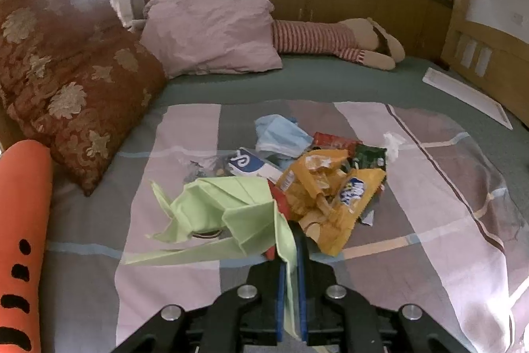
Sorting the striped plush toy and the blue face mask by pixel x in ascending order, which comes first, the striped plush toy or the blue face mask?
The blue face mask
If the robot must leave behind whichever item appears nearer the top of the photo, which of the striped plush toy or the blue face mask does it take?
The blue face mask
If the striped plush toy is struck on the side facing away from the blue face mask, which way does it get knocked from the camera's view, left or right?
Left
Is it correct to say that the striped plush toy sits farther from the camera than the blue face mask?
Yes
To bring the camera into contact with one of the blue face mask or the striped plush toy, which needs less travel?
The blue face mask
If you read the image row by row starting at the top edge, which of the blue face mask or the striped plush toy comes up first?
The striped plush toy
